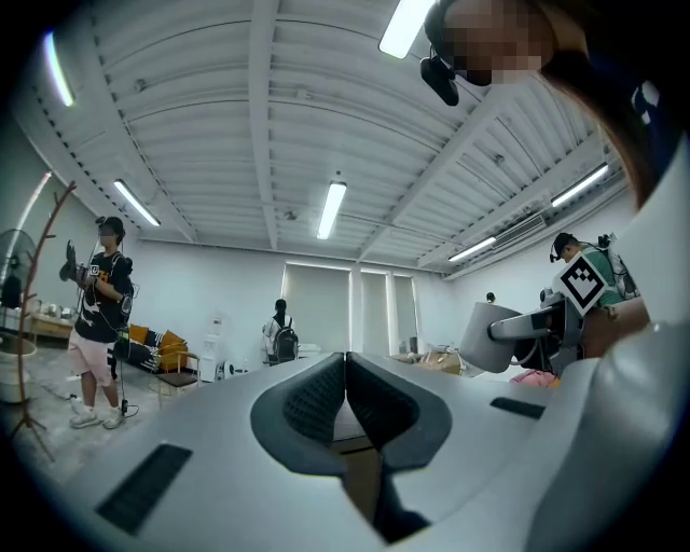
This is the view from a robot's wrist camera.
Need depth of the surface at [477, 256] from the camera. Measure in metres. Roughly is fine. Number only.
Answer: 4.2
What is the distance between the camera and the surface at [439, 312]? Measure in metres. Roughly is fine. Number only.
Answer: 4.7
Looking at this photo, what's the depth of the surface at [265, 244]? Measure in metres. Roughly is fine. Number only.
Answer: 3.6
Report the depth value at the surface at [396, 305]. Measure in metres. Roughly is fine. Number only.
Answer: 4.3
